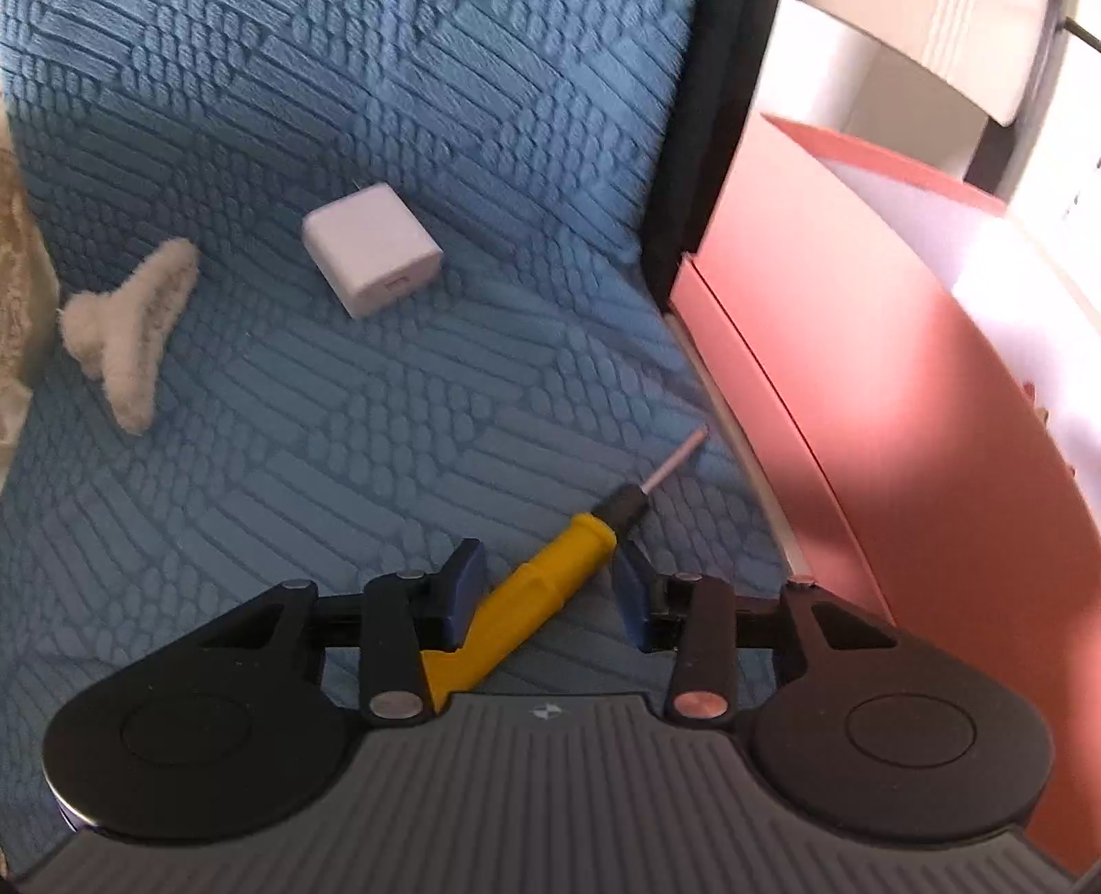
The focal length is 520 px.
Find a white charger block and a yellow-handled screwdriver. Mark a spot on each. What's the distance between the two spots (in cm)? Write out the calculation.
White charger block: pixel (365, 240), depth ~ 20.9 cm
Yellow-handled screwdriver: pixel (548, 578), depth ~ 14.2 cm
Difference in the image plane ~ 15.2 cm
Depth difference = 20.9 - 14.2 = 6.7 cm
Distance = sqrt(difference in the image plane**2 + depth difference**2) = sqrt(15.2**2 + 6.7**2) = 16.6 cm
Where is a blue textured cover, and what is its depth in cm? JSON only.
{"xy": [318, 445], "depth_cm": 18.2}
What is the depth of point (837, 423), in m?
0.171
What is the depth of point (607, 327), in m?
0.244
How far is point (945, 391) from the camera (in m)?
0.123
